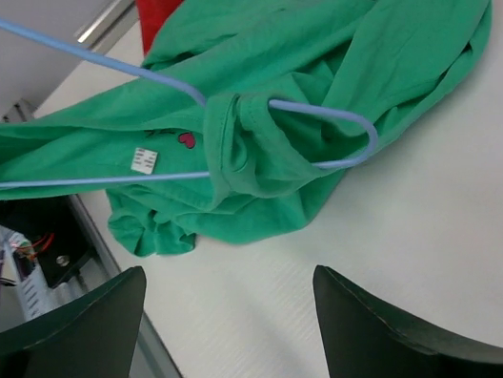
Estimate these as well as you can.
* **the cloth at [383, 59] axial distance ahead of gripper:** 170 mm
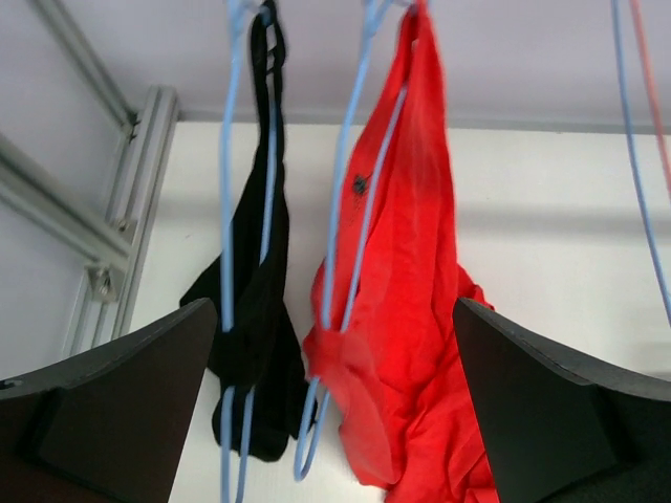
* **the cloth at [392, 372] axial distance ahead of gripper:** 133 mm
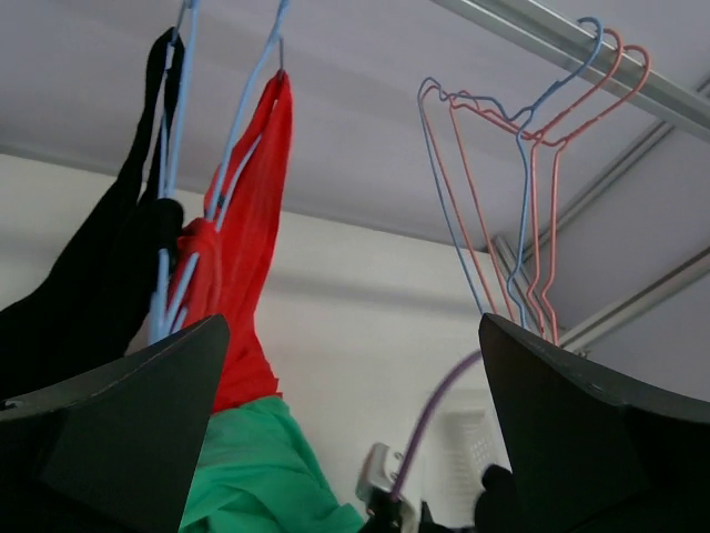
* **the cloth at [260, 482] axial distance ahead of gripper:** 28 mm
